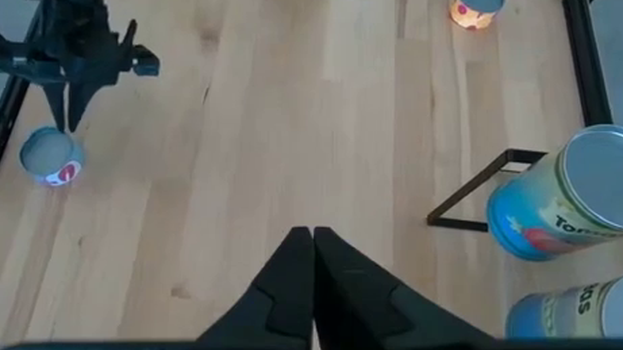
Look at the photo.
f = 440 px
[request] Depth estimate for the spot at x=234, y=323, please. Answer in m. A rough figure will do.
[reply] Roughly 0.06 meters
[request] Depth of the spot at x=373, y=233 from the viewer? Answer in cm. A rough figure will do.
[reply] Roughly 51 centimeters
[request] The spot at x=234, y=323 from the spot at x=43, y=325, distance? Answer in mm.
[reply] Roughly 475 millimeters
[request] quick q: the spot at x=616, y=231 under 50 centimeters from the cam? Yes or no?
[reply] Yes
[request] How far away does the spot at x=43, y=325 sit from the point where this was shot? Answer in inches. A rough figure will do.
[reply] Roughly 17 inches
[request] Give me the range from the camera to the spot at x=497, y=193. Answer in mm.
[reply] Roughly 364 millimeters
